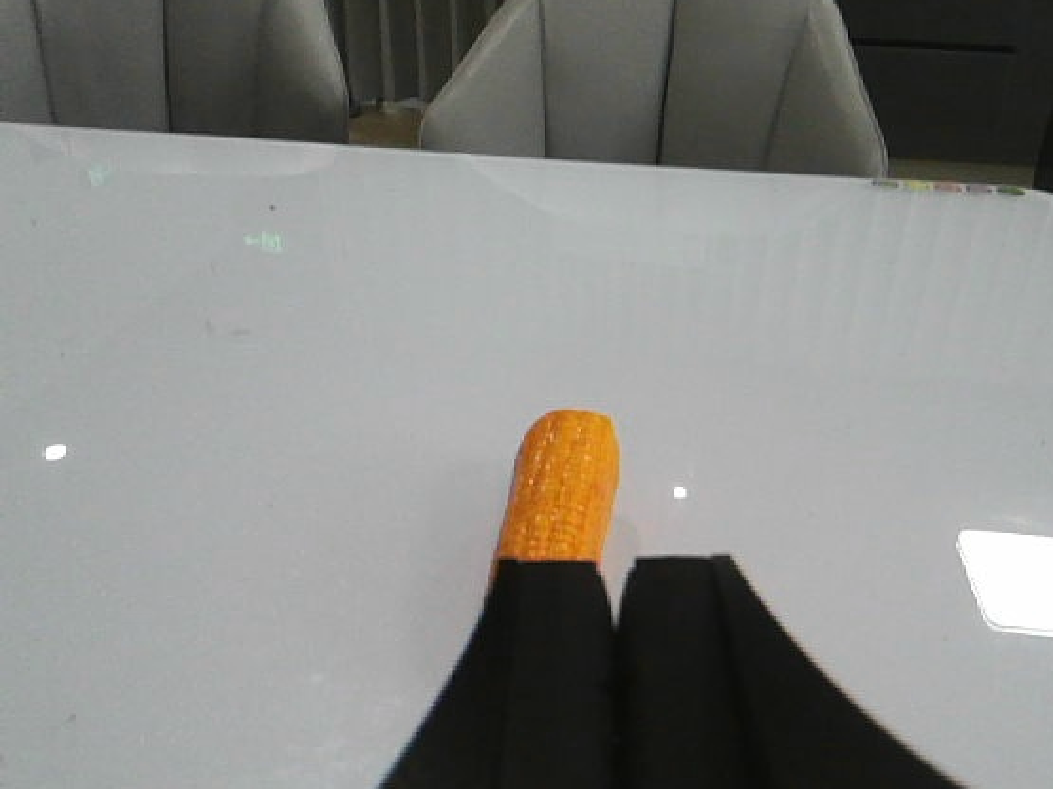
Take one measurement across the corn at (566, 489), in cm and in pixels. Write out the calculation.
Physical size ≈ 4.0 cm
Endpoints: (514, 479), (612, 498)
Apparent size = sqrt((612 - 514)^2 + (498 - 479)^2) = 100 px
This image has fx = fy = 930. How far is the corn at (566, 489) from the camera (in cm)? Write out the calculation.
Distance = focal length * physical size / apparent size = 930 * 4.0 / 100 = 37.2 cm
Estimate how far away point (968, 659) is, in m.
0.350
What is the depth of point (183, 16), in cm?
112.6
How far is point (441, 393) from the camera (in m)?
0.502
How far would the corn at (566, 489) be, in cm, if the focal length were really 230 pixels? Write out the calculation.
Distance = focal length * physical size / apparent size = 230 * 4.0 / 100 = 9.2 cm
